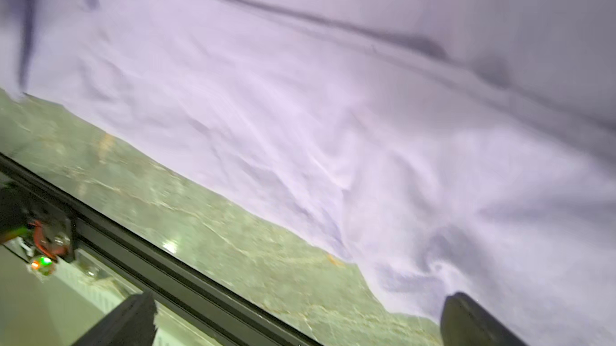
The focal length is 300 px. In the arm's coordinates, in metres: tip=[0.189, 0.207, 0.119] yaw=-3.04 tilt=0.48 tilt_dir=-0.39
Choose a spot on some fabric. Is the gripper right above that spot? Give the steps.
Fabric: pixel (467, 189)
Where the gripper would land: (373, 180)
Offset right in the picture ≈ 0.054 m
Offset up in the picture ≈ 0.004 m
Picture right, in the arm's axes = (cos(yaw), sin(yaw)) = (cos(-3.04), sin(-3.04)) = (-0.995, -0.101)
Picture up, in the arm's axes = (-sin(yaw), cos(yaw)) = (0.101, -0.995)
Move = offset right × picture right + offset up × picture up = 0.054 × (-0.995, -0.101) + 0.004 × (0.101, -0.995) = (-0.053, -0.009) m
Goal = tip + move = (0.189, 0.207) + (-0.053, -0.009) = (0.136, 0.198) m
Length of the move = √((-0.053)² + (-0.009)²) = 0.054 m
Lined up (within 0.02 m)? 0.054 ≥ 0.02, so no
